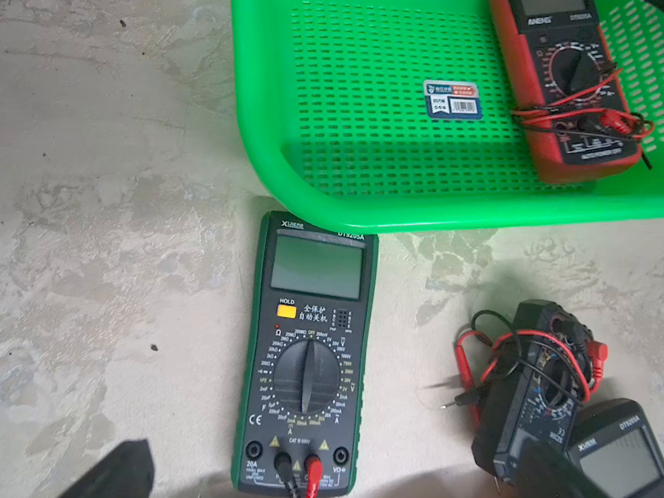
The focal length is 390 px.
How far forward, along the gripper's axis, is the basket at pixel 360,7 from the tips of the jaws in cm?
About 33.6 centimeters, forward only.
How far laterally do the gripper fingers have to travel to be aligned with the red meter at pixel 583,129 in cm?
Estimate: 19.8 centimeters right.
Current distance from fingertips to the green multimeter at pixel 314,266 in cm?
About 17.7 centimeters straight-line.
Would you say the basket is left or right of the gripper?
Going by the photo, right.
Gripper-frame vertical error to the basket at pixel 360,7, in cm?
You'd move 10.7 centimeters up.
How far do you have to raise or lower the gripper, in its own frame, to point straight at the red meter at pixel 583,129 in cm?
It's 2.2 centimeters up.
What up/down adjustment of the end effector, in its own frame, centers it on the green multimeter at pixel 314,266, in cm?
It's 4.7 centimeters down.
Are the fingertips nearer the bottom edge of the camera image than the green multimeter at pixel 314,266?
Yes.
